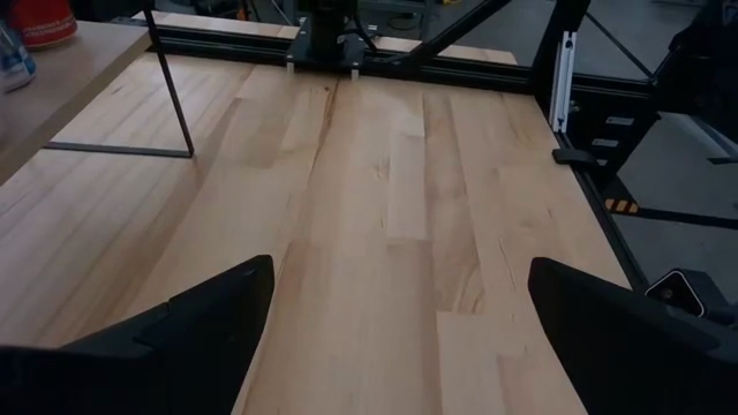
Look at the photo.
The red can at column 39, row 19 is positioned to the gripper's left.
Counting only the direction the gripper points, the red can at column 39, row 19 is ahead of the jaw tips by 0.207 meters.
